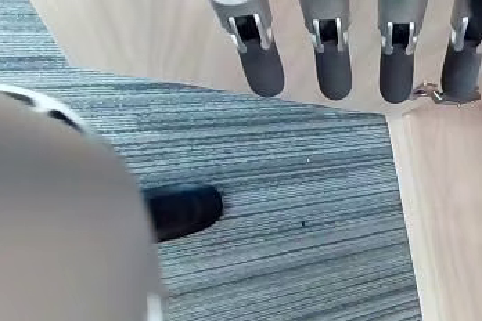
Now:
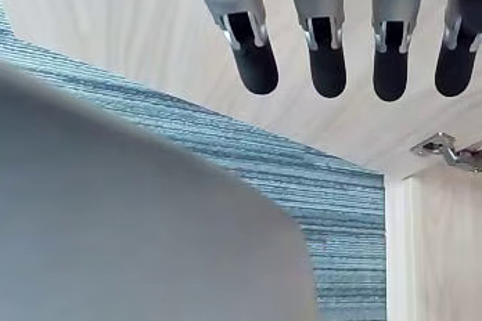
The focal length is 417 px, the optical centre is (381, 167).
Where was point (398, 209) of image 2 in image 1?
[401, 140]
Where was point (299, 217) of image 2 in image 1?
[323, 162]
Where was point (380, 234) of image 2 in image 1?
[389, 162]
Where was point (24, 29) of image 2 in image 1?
[79, 62]
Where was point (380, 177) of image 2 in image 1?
[382, 116]
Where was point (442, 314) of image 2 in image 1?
[448, 216]
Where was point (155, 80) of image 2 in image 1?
[189, 80]
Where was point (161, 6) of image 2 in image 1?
[192, 36]
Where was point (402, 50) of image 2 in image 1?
on the gripper
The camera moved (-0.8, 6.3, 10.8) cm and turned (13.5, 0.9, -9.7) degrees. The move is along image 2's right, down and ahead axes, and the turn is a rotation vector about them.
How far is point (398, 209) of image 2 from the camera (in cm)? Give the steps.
In image 1: (401, 140)
Lens distortion: small
Corrected for the turn = (401, 140) rotated by (-13.5, -0.9, 9.7) degrees = (391, 242)
Parallax in y = 242 - 209 = 33 px
Pixels from centre = 242 - 167 = 75 px
Depth = (focal length * move down - pixels from centre * move ahead) / parallax = (417 * 6.3 - 75 * 10.8) / 33 = (2627.1 - 810) / 33 = 1817.1 / 33 = 55.1 cm
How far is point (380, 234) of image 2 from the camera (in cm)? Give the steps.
In image 1: (389, 162)
Lens distortion: small
Corrected for the turn = (389, 162) rotated by (-13.5, -0.9, 9.7) degrees = (375, 262)
Parallax in y = 262 - 234 = 28 px
Pixels from centre = 262 - 167 = 95 px
Depth = (focal length * move down - pixels from centre * move ahead) / parallax = (417 * 6.3 - 95 * 10.8) / 28 = (2627.1 - 1026) / 28 = 1601.1 / 28 = 57.2 cm
